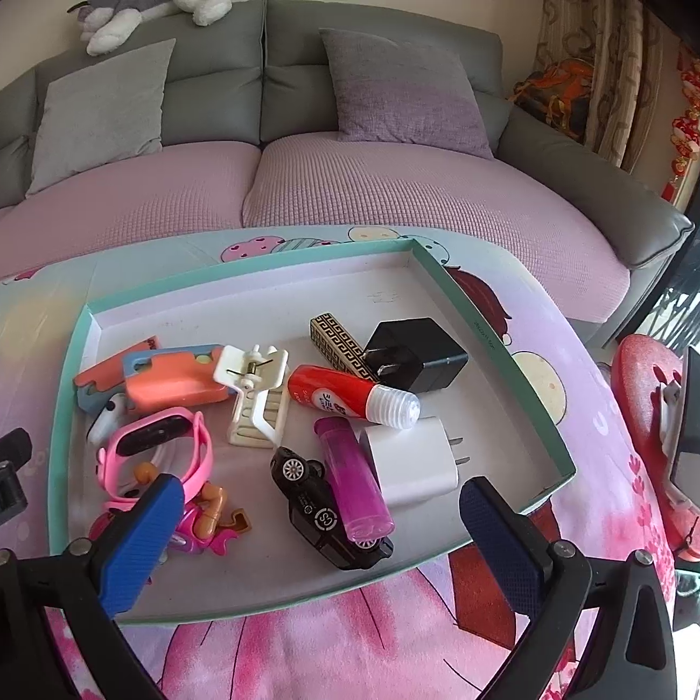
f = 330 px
In a horizontally mirrored copy of this shot, the pink watch sits on which side of the purple lighter, left or right?
right
Rotate this image 180 degrees: would the purple lighter then appear higher than the white clip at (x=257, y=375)?
yes
If you're looking at the purple lighter in the image and want to look at the white clip next, which way do you shift your gaze, left or right?
left
In a vertically flipped version of this photo, is the pink watch on the right or left?
left
